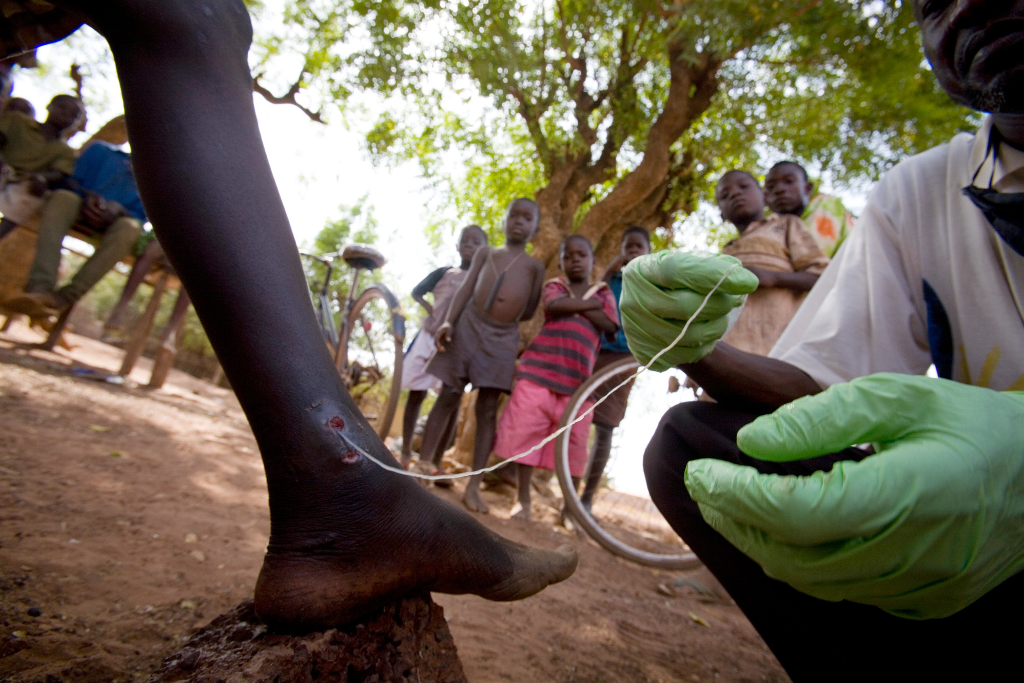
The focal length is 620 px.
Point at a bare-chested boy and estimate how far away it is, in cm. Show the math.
Position in the image: (485, 337)
Edges: (466, 506), (524, 199)
Apparent span = √((524 − 466)² + (506 − 199)²) = 312 px
Actual span ≈ 116.9 cm
Distance = focal length × actual span / apparent span = 620 × 116.9 / 312 = 232.3 cm
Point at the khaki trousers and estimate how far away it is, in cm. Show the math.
Position in the image: (54, 237)
Edges: (24, 286), (133, 218)
Apparent span = √((133 − 24)² + (286 − 218)²) = 128 px
Actual span ≈ 51.0 cm
Distance = focal length × actual span / apparent span = 620 × 51.0 / 128 = 247.0 cm
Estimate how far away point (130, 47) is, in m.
0.69
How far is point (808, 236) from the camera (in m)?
1.86
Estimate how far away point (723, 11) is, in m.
2.80
